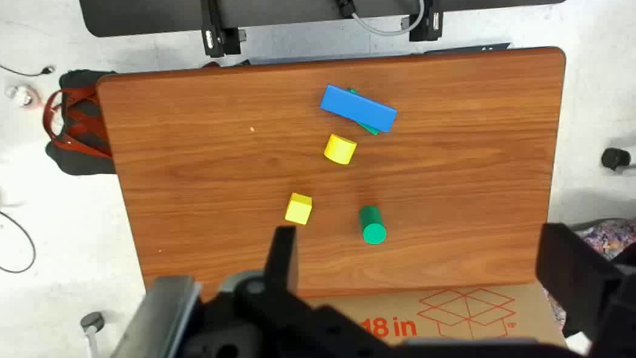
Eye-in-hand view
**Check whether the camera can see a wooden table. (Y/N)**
Y

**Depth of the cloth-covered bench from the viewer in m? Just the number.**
No cloth-covered bench in this image

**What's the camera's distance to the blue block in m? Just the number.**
0.522

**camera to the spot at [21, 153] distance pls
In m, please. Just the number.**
1.386

